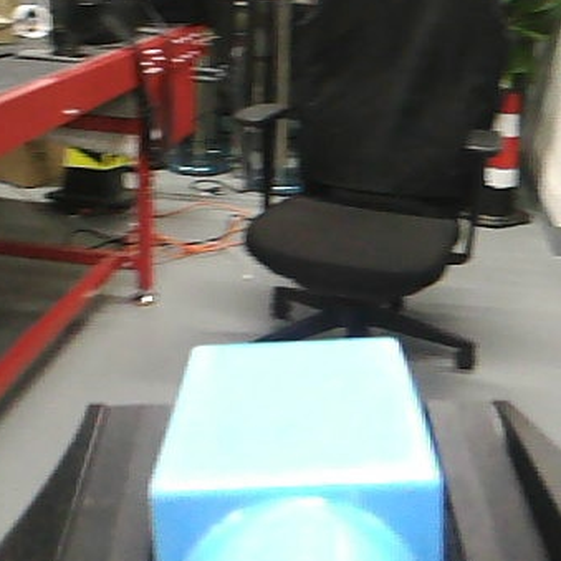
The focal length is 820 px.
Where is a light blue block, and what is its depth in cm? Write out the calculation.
Pixel: (298, 484)
Edge pixels: (151, 501), (442, 501)
Size in the image = 442 - 151 = 291 px
Physical size ≈ 3.0 cm
Distance from the camera = focal length × physical size / size in the image = 820 × 3.0 / 291 = 8.5 cm
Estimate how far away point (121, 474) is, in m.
0.10
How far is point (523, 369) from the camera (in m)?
2.20
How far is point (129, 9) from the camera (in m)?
2.22
